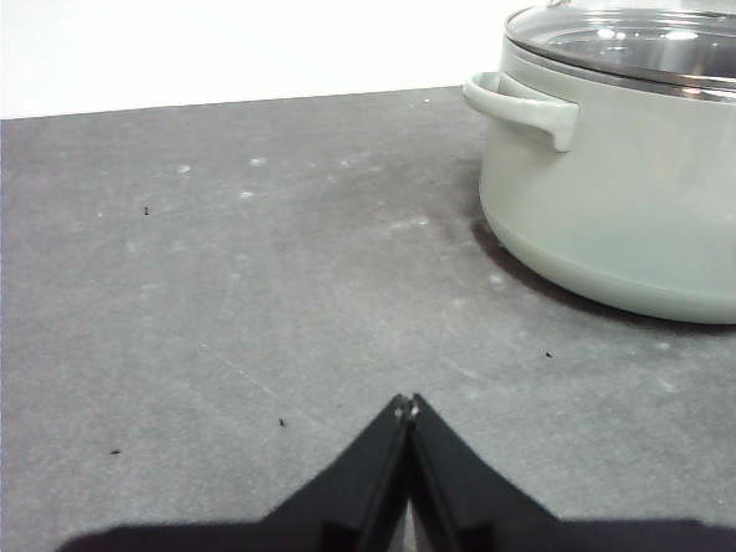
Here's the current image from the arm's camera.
the lid @ column 705, row 44 distance from fingertips = 42.0 cm
planar fingertip move to the pot @ column 639, row 167 = 11.3 cm right, 3.5 cm up
forward distance from fingertips along the gripper's axis to the pot @ column 639, row 167 = 16.5 cm
